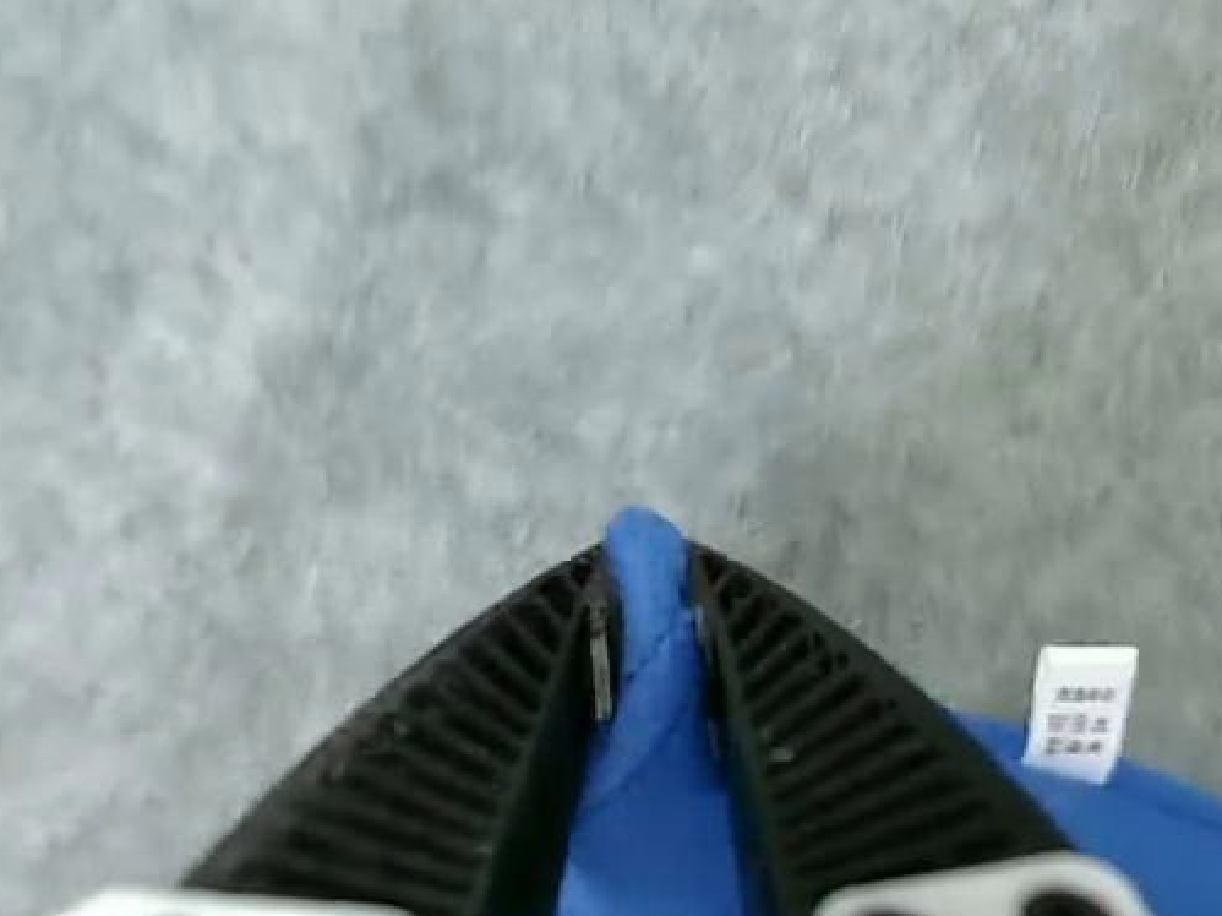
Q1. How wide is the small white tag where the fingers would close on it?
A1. 15 mm

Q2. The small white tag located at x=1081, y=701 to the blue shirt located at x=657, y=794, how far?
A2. 82 mm

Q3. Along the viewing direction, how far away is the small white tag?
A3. 175 mm

